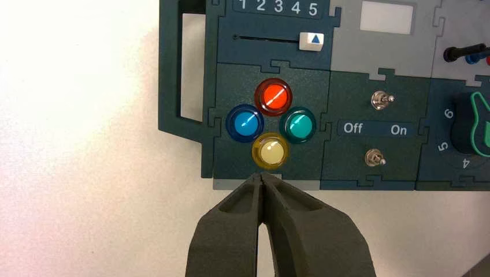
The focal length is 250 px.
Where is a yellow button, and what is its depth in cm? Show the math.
Position in the image: (269, 151)
Edges: (251, 151), (288, 151)
Size in pixels = 288 - 251 = 37 px
True size ≈ 3.0 cm
Distance = focal length · true size / size in pixels = 250 · 3.0 / 37 = 20.3 cm
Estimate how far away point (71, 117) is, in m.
0.27
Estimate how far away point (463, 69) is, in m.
0.22
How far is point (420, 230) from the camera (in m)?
0.35
